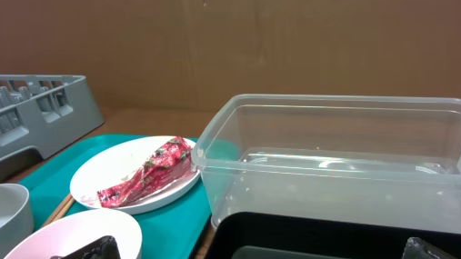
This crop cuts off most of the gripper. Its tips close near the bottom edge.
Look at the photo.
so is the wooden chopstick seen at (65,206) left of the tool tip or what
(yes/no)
yes
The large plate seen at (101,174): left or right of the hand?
left
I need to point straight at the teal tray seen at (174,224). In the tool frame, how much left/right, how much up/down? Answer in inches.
left 4.1 inches / down 6.5 inches
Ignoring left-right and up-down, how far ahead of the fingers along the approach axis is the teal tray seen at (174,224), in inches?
~8.4 inches
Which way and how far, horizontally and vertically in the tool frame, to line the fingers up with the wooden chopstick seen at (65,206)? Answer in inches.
left 10.3 inches / down 6.5 inches
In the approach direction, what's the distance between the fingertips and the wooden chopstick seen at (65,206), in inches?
~9.7 inches
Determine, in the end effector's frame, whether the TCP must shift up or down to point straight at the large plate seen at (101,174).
down
